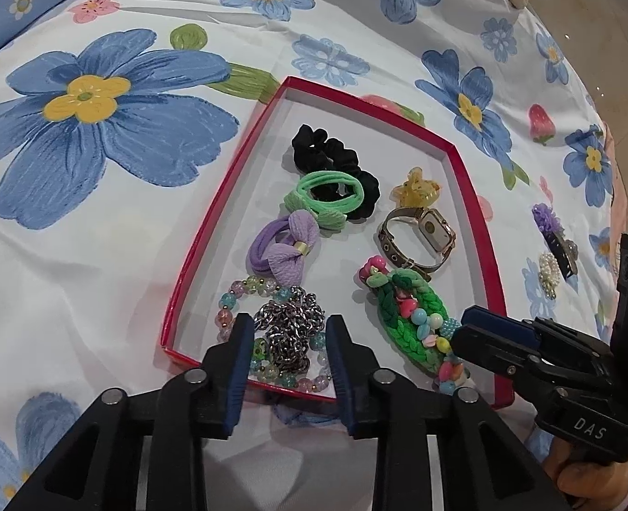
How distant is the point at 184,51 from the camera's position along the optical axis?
0.231 meters

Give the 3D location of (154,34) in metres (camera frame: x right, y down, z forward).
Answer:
(-0.184, -0.267, 0.223)

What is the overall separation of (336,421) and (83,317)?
0.135 meters

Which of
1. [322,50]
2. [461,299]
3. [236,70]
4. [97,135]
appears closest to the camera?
[97,135]

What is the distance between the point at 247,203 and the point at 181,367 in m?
0.110

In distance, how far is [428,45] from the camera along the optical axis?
1.292 feet

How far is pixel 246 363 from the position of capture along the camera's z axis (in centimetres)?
9.5

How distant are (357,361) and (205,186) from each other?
0.473 feet

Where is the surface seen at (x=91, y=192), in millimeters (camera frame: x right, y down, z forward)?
(-135, -38, 131)

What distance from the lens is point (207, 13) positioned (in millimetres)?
263

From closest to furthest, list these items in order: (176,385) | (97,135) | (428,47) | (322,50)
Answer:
(176,385), (97,135), (322,50), (428,47)

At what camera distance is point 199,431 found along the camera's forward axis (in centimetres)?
6.0

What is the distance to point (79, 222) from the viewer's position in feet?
0.390

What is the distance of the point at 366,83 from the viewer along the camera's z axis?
0.340m

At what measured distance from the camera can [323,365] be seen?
14.4 cm

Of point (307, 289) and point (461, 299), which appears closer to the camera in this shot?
point (307, 289)

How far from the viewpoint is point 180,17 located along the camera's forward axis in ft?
0.818

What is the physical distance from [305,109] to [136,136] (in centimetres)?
17.5

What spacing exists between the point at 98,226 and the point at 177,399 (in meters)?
0.116

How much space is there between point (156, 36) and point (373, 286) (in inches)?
14.16

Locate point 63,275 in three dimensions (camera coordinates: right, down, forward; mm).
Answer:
(-126, 11, 102)

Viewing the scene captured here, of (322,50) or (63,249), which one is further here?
(322,50)

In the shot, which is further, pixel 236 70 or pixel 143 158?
pixel 236 70
